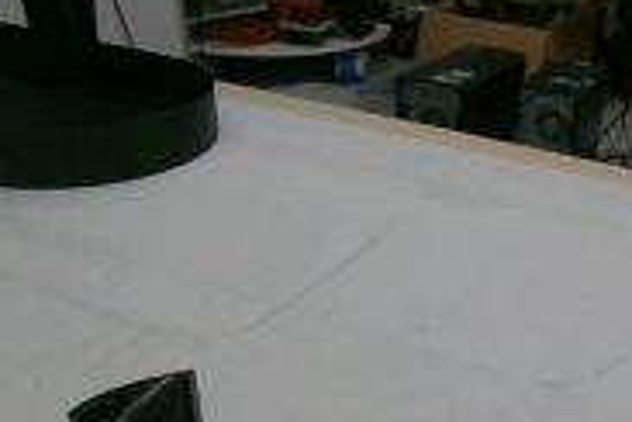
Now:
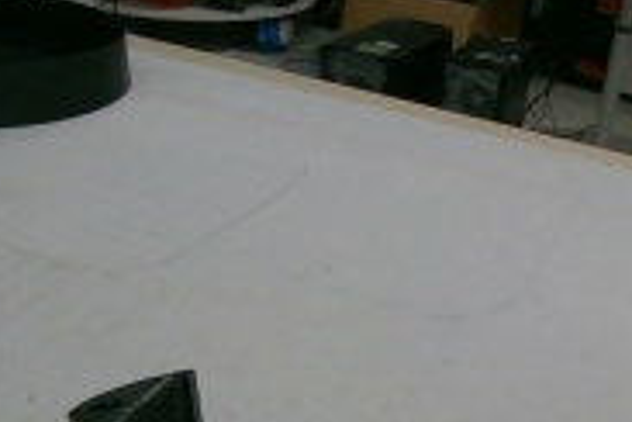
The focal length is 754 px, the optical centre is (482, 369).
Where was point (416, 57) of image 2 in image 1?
[490, 84]
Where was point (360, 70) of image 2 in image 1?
[436, 100]
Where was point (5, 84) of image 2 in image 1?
[100, 143]
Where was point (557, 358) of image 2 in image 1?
out of view
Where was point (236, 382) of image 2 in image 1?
out of view
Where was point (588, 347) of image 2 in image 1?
out of view
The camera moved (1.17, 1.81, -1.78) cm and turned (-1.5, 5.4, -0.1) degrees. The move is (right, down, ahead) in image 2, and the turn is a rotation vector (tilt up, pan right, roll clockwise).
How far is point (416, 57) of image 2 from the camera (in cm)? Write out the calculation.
Same point in image 1: (490, 84)
Lens distortion: small
Without the rotation = (490, 84) rotated by (1.5, -5.4, 0.1) degrees = (419, 60)
Disparity in x = 419 − 416 = 3 px, too small to triangulate
Estimated depth ≈ 174.9 cm
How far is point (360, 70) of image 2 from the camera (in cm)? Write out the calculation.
Same point in image 1: (436, 100)
Lens distortion: small
Without the rotation = (436, 100) rotated by (1.5, -5.4, 0.1) degrees = (364, 74)
Disparity in x = 364 − 360 = 4 px, too small to triangulate
Estimated depth ≈ 165.9 cm
